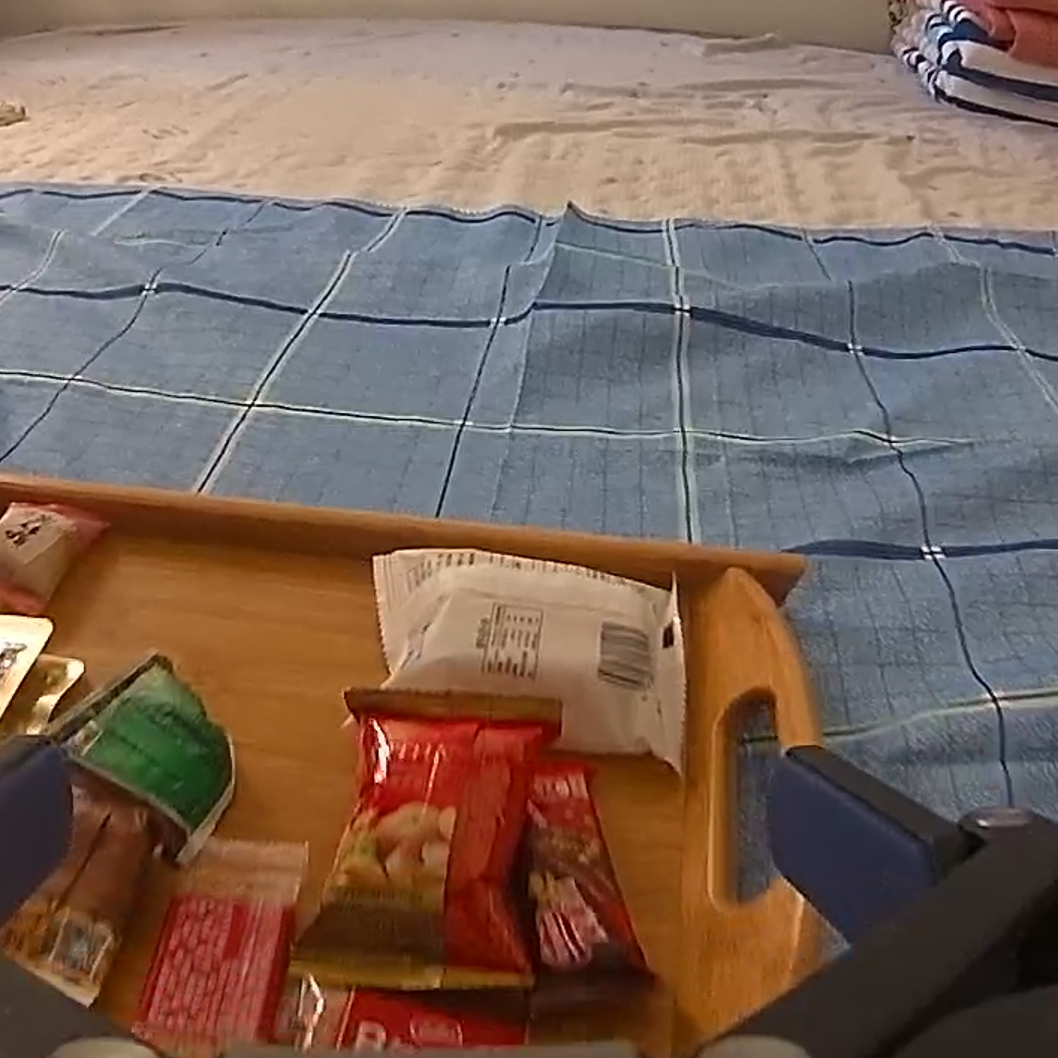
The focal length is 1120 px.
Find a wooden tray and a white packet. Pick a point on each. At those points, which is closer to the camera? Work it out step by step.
Wooden tray: at (259, 594), depth: about 41.5 cm
White packet: at (466, 621), depth: about 36.0 cm
Depths: 36.0 < 41.5
Closer: white packet
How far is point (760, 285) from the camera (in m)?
0.66
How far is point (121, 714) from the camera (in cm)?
33.6
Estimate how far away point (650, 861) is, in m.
0.31
